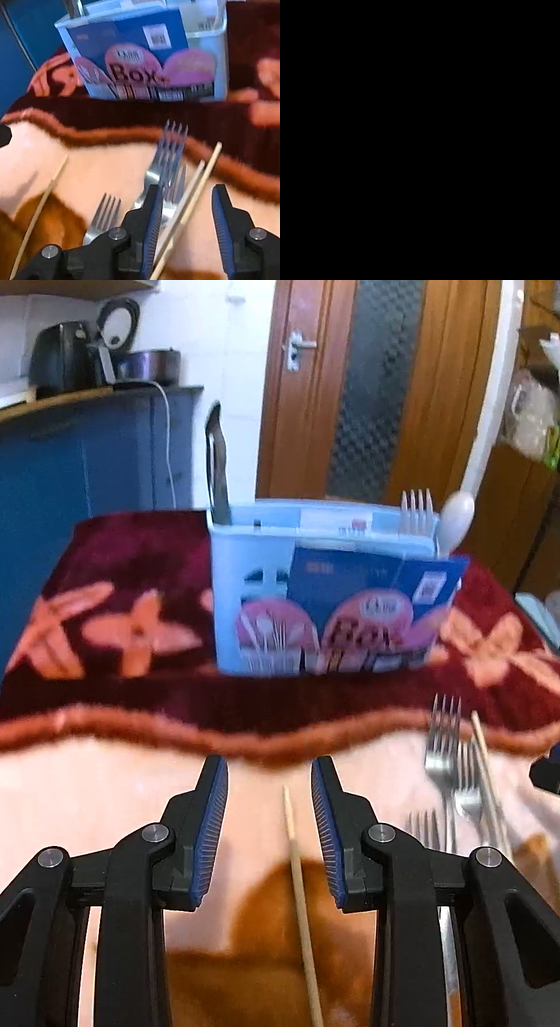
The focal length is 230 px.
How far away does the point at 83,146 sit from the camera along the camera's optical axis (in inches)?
9.78

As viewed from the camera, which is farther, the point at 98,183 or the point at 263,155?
the point at 98,183

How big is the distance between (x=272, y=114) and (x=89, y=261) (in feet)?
0.677

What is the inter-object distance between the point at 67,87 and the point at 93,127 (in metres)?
0.150

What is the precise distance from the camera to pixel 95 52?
0.222 meters

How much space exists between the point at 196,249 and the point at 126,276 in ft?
0.320

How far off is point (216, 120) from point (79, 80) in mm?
244

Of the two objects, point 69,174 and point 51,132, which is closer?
point 69,174

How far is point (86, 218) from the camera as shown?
0.196 m

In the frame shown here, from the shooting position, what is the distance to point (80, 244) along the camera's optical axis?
18.2 centimetres

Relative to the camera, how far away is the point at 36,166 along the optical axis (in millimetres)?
256

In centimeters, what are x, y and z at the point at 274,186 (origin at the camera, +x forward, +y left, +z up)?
(15.6, -10.6, -3.8)

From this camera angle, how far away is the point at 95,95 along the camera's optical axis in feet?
1.001

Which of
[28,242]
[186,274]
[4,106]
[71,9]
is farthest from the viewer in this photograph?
[4,106]

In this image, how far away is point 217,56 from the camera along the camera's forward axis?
0.652 feet

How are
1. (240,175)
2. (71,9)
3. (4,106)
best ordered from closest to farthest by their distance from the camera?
(240,175)
(71,9)
(4,106)

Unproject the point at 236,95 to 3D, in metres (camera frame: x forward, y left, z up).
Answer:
(0.251, -0.114, 0.053)

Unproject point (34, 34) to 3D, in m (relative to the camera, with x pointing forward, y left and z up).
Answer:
(0.663, 0.380, 0.347)

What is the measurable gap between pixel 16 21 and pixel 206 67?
0.691 metres

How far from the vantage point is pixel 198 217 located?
0.540 feet

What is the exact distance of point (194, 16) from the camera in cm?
22.3

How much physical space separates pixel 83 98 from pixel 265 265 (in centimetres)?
29.2

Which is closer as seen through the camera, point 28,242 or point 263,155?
point 263,155
